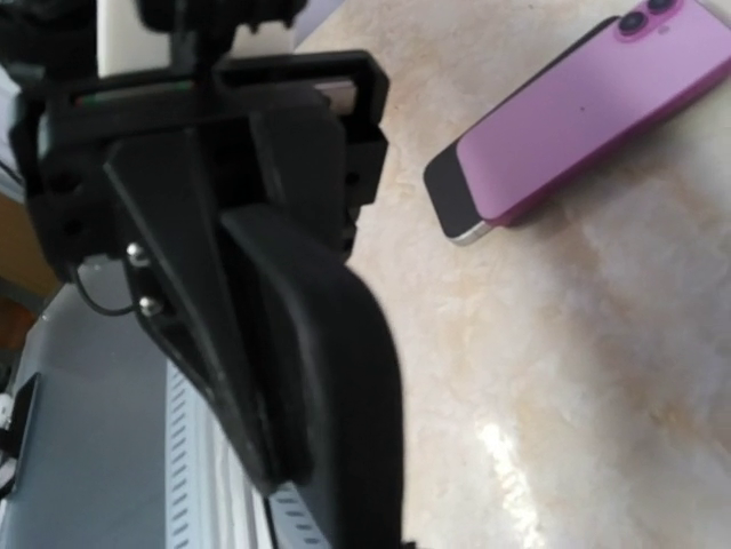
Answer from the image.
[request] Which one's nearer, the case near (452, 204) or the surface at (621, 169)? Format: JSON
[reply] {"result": "surface at (621, 169)"}
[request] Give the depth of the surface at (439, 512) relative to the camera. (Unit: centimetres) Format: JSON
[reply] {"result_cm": 24.0}
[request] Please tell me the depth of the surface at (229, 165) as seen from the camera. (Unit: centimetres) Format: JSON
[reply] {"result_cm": 13.8}
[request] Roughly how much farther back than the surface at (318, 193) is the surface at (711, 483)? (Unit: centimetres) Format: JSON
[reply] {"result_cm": 4.4}
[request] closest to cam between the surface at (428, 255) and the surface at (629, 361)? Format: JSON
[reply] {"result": "surface at (629, 361)"}
